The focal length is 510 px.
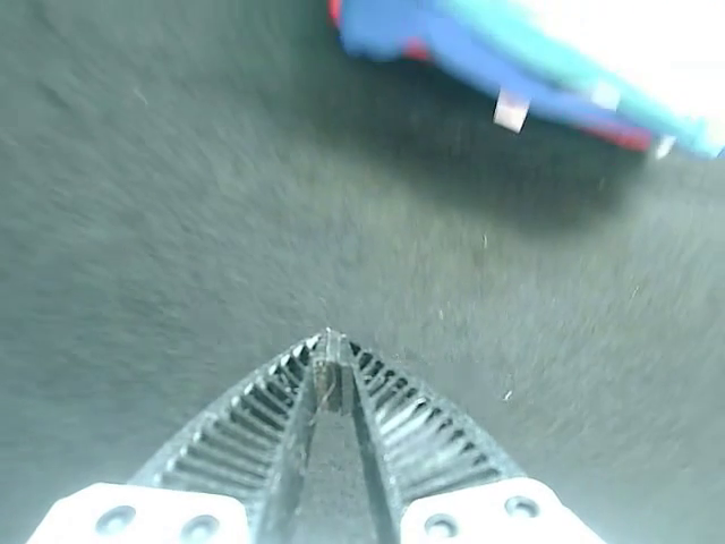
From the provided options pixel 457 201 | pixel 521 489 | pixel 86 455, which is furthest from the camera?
pixel 457 201

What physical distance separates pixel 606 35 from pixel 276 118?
0.12 meters

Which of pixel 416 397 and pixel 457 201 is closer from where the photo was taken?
pixel 416 397

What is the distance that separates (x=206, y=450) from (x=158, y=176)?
0.404 feet

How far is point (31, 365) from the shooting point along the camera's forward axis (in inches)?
6.27

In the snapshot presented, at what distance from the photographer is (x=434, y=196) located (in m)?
0.22

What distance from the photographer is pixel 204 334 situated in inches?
6.95

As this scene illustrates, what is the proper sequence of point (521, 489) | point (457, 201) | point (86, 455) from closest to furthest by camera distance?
point (521, 489) → point (86, 455) → point (457, 201)

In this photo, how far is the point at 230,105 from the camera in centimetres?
19.8

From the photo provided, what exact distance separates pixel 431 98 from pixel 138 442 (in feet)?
0.58

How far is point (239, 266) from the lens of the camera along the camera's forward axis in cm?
18.6

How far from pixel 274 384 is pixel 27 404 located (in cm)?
9.7

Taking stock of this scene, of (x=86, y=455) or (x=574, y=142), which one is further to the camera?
(x=574, y=142)

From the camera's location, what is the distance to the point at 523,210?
0.23 meters

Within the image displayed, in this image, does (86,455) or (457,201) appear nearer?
(86,455)

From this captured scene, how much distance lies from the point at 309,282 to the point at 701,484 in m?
0.19

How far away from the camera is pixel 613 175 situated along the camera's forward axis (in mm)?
251

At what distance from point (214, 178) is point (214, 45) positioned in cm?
5.5

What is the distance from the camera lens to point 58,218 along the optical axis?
0.563 ft

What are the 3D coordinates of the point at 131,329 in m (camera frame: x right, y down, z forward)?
(-0.074, 0.021, 0.170)

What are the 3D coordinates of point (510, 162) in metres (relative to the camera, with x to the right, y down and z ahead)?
(0.069, -0.047, 0.234)

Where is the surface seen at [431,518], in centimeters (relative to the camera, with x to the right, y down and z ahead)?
(1.1, 3.6, 7.4)

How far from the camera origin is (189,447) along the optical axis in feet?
0.29
